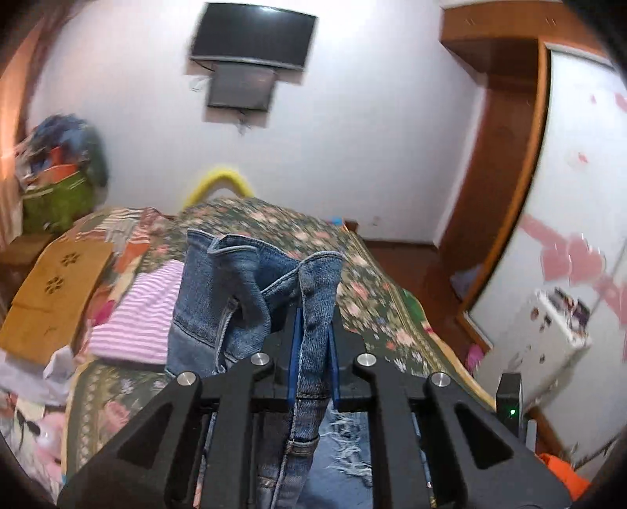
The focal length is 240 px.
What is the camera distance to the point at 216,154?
1378mm

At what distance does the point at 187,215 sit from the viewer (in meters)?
0.778

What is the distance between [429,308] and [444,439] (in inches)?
66.87

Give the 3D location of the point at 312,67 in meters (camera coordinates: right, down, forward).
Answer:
(-0.009, -1.216, 1.231)

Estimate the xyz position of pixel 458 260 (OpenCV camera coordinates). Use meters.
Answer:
(1.386, 0.067, 2.015)

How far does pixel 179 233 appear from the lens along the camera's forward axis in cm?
68.3

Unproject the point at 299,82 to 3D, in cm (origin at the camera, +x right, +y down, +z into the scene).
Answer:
(-9.8, -110.2, 127.2)

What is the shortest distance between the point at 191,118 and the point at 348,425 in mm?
1638

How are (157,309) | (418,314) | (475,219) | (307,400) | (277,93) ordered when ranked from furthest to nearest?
(475,219) > (277,93) > (418,314) > (157,309) > (307,400)

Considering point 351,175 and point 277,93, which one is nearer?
point 277,93

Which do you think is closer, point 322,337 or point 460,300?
point 322,337

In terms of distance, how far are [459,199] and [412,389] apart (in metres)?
2.488

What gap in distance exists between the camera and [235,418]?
0.154 feet

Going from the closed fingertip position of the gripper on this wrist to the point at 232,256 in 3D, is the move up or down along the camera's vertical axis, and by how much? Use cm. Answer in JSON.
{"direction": "up", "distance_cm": 3.3}

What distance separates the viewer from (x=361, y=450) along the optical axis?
212 mm

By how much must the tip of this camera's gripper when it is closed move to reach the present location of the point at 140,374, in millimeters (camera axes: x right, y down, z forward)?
(-276, 159, 140)

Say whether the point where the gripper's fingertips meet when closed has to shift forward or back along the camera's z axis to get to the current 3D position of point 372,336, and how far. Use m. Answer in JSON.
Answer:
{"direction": "forward", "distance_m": 0.356}

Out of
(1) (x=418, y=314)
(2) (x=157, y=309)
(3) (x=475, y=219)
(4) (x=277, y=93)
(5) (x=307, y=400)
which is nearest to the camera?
(5) (x=307, y=400)

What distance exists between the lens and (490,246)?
5.398 feet

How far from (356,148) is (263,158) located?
2.230 feet

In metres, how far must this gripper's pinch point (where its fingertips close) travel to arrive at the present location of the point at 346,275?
0.488

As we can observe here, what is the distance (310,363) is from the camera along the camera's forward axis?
8.9 centimetres

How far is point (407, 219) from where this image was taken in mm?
2184

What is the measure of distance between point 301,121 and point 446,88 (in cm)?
137.7

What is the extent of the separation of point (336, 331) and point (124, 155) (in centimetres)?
177.3

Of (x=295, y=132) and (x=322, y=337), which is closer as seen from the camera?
(x=322, y=337)

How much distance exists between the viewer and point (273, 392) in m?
0.062
